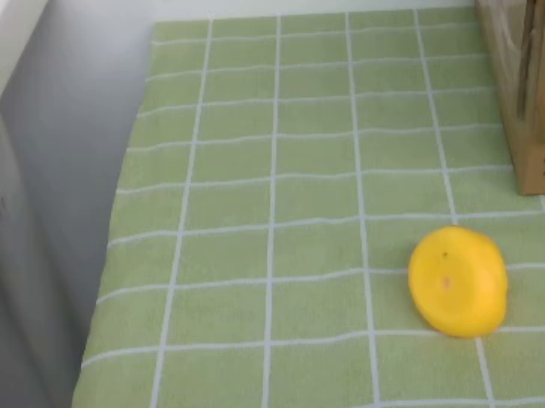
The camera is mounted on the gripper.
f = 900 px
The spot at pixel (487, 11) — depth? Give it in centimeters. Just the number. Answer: 51.4
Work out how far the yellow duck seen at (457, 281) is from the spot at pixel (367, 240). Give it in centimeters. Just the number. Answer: 6.9
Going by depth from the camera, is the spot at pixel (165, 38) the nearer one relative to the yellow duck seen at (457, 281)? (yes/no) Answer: no
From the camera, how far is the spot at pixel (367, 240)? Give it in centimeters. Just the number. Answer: 42.4
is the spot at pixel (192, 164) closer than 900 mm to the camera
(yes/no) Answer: yes
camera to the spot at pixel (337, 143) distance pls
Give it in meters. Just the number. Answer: 0.486
